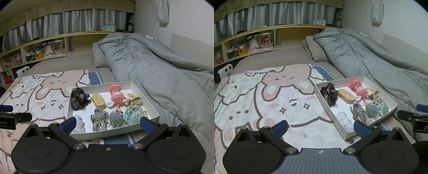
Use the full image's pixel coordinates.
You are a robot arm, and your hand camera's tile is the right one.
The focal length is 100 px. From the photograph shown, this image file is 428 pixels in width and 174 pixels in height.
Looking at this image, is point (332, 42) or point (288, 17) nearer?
point (332, 42)

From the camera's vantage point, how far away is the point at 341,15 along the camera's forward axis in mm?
1133

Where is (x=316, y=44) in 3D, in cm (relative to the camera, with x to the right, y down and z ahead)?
(-4.2, -52.7, 88.2)

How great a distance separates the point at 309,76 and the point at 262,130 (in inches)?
20.83

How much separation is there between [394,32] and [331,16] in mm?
1032

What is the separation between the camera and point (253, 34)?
31.16 inches

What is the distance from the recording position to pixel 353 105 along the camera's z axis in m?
0.38

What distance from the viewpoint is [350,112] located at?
1.301ft

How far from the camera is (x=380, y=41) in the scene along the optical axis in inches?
33.56

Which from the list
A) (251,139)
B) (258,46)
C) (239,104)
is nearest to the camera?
(251,139)

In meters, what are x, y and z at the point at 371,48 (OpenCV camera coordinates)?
(0.454, -0.447, 0.739)

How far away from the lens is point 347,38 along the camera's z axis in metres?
0.84

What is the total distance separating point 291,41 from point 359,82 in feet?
4.02

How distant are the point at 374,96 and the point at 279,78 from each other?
528 millimetres

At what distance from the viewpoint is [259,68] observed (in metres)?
0.65

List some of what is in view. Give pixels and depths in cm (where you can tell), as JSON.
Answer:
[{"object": "white scrunchie", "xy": [344, 119], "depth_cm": 31.8}, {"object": "pink knitted doll", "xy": [359, 89], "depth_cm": 45.1}, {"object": "grey knitted toy", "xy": [372, 109], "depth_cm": 35.7}, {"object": "white shallow box", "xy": [325, 99], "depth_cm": 40.2}, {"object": "tassel cord", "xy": [358, 111]}, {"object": "wooden oval case", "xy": [346, 96], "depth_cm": 43.9}]

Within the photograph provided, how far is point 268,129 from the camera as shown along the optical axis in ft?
0.29

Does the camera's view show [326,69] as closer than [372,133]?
No
